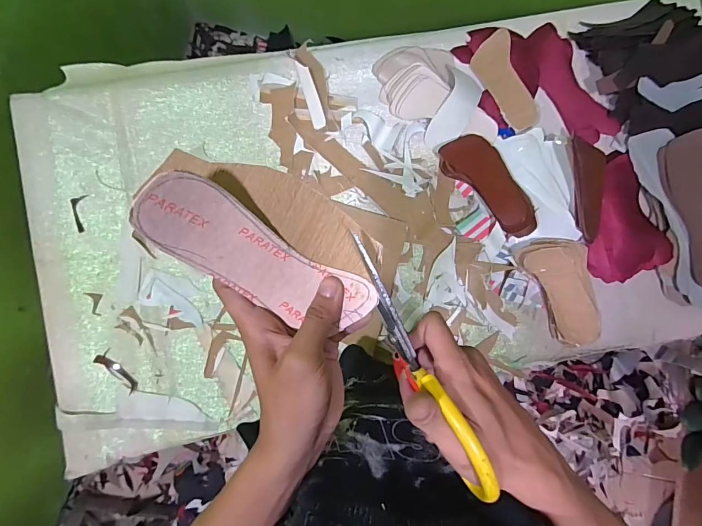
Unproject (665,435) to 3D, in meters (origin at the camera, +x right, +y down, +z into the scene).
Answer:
(1.127, 0.615, 1.346)

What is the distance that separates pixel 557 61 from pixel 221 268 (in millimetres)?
703

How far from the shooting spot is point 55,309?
66.6cm

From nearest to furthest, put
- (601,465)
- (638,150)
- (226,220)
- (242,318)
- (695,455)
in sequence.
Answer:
(226,220) → (242,318) → (638,150) → (695,455) → (601,465)

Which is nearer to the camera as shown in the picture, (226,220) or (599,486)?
(226,220)

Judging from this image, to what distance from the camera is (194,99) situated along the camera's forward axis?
0.682 meters

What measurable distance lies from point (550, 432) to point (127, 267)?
4.624ft

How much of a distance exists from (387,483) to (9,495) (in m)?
1.290

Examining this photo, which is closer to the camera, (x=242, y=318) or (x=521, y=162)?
(x=242, y=318)

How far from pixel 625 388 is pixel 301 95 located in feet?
4.842

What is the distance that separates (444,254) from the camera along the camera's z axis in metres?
0.656

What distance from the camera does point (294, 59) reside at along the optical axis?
0.673 metres

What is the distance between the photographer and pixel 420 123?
67.1 centimetres

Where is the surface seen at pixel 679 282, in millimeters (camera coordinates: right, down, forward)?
(556, 33, 635)

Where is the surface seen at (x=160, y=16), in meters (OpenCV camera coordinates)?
(-0.580, -0.760, 1.257)

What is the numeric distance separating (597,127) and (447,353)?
613 millimetres

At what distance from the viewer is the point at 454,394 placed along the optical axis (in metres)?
0.267

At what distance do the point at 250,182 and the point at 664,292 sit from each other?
72.3 centimetres

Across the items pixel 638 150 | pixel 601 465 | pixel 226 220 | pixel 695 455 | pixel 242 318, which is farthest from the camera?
pixel 601 465

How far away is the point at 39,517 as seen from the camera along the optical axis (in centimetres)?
124.9

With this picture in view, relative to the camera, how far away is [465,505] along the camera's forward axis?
0.284m

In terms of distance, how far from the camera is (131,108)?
68.4 cm
